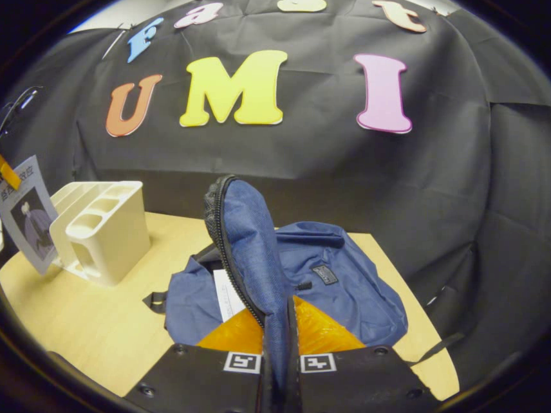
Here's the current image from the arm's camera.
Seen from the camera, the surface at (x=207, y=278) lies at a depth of fourteen inches.
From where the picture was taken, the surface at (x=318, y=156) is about twenty-two inches away.
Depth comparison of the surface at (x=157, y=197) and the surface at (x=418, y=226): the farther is the surface at (x=157, y=197).
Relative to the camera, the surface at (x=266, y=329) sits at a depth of four inches.
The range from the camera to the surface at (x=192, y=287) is thirteen inches.
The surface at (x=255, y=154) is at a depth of twenty-four inches.
